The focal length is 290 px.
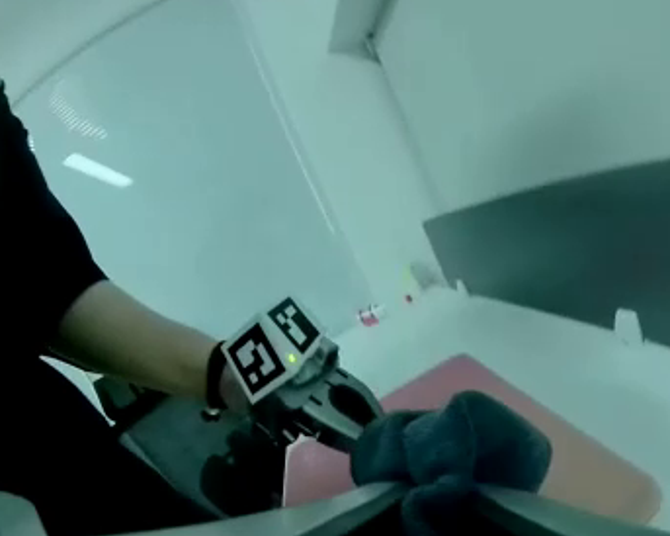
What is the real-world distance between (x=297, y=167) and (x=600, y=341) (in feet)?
3.168

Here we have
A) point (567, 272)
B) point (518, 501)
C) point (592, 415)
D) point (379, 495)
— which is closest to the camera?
point (518, 501)

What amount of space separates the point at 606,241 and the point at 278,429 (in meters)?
0.442

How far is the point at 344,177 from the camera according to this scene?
1.008 m

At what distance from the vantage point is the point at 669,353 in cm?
20.1

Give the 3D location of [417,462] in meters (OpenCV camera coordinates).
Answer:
(0.025, 0.068, 0.087)

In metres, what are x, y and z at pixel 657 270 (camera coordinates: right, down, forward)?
(0.343, -0.018, 0.204)

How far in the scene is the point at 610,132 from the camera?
0.315 metres

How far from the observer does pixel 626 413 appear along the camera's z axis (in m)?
0.184

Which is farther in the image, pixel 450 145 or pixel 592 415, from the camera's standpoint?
pixel 450 145

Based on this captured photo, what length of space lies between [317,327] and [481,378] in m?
0.281

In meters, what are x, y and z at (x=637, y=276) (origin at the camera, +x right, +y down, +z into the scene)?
(0.347, -0.010, 0.233)

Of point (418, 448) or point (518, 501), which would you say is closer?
point (518, 501)

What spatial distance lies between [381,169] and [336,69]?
0.376 m

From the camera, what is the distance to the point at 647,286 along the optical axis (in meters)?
0.221

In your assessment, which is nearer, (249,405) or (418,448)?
(418,448)

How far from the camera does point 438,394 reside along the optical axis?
434 millimetres

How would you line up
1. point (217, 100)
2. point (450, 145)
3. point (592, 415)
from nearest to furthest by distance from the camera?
point (592, 415) → point (450, 145) → point (217, 100)

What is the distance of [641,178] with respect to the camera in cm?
20.0

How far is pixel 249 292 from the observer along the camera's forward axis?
105.7 cm

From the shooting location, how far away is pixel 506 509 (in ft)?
0.184

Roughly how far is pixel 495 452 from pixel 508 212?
0.475m

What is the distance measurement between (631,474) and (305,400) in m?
0.316
